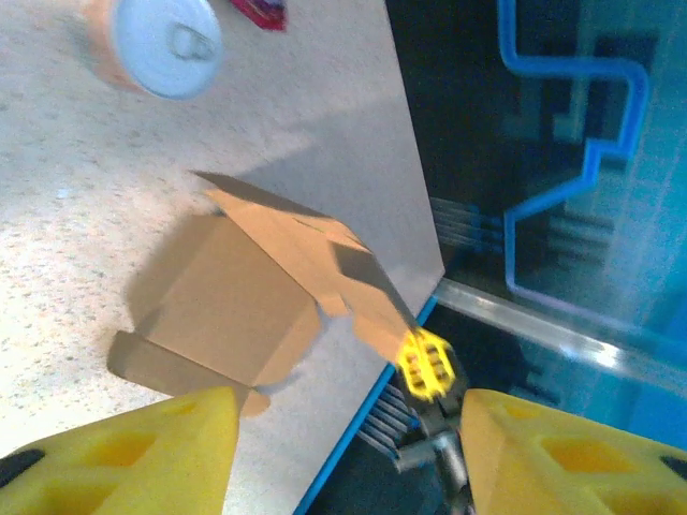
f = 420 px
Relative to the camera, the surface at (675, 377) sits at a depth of 0.719 metres.
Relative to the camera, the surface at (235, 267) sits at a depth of 0.451 metres.
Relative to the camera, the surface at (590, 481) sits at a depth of 0.057 metres.
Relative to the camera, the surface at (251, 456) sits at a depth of 0.582 metres.
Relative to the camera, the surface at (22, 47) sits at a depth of 0.260 metres.
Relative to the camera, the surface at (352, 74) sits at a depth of 0.506 metres.
